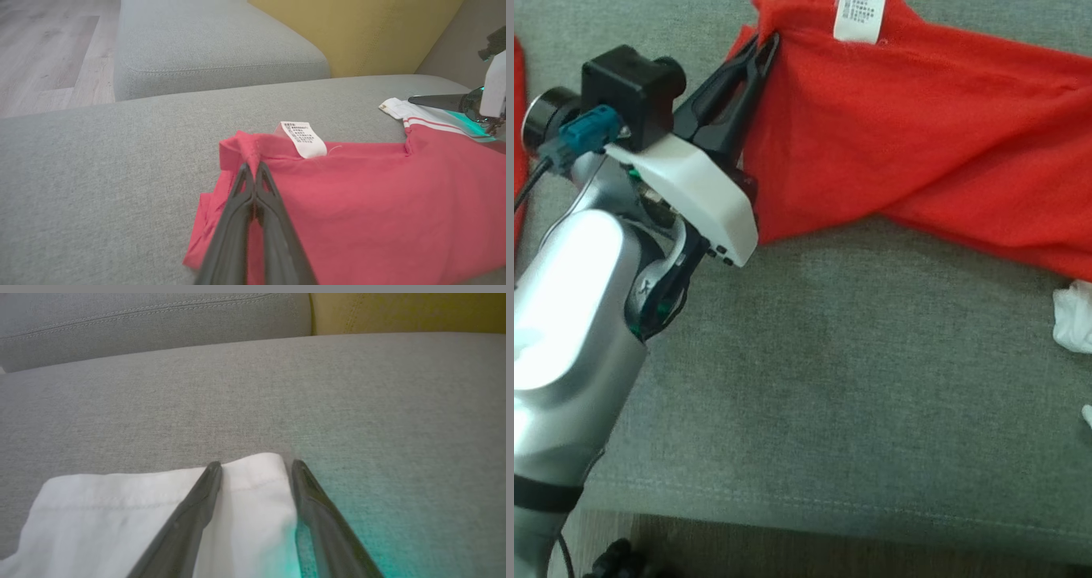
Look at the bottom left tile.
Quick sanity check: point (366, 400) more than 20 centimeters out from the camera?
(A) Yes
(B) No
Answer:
(B)
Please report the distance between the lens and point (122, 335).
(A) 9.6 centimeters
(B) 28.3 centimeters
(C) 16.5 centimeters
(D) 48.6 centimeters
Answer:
(B)
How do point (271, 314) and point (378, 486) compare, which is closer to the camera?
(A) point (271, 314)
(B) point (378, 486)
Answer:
(B)
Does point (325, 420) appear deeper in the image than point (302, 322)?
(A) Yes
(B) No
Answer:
(B)
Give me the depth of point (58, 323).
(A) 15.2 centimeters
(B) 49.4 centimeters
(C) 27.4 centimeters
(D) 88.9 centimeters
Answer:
(C)
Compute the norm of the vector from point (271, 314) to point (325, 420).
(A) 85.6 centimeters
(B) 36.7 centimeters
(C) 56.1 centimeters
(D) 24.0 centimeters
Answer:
(D)
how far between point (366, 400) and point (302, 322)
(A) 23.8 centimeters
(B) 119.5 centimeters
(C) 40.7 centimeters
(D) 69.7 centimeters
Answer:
(A)
